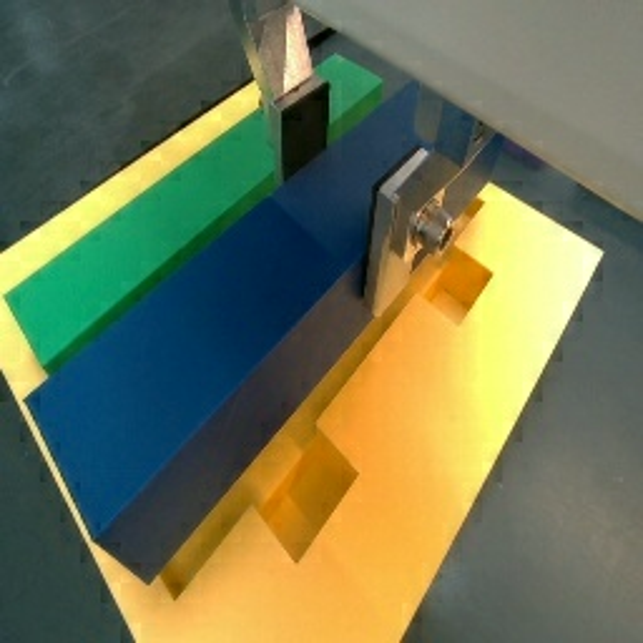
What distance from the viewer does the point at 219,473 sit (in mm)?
113

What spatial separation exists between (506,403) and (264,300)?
10.4 cm

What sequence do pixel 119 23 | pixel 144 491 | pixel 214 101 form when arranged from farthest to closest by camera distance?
pixel 214 101 > pixel 119 23 > pixel 144 491

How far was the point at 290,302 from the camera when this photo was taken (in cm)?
11.2

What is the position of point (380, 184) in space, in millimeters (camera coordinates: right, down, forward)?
(18, -28, 106)

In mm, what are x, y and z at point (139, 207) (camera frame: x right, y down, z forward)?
(-78, -40, 176)

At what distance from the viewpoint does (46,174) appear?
0.29 metres

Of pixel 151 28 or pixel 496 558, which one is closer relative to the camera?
pixel 496 558

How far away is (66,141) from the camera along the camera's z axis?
0.29 metres

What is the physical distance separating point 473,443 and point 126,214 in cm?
16.2

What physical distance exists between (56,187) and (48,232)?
0.336 ft

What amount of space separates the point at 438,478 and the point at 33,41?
346mm

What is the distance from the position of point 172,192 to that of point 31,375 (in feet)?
0.28

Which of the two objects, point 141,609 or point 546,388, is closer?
point 141,609

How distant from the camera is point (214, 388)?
0.10m

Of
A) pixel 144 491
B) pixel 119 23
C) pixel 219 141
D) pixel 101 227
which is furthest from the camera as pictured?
pixel 119 23

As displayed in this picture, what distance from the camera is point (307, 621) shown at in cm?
12.2

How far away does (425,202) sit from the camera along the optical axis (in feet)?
0.35

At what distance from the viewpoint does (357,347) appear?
0.18 meters

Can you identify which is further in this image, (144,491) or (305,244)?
(305,244)

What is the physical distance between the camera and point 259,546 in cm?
13.3

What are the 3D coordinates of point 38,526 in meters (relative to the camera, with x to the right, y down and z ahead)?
(-0.134, 0.074, 0.190)
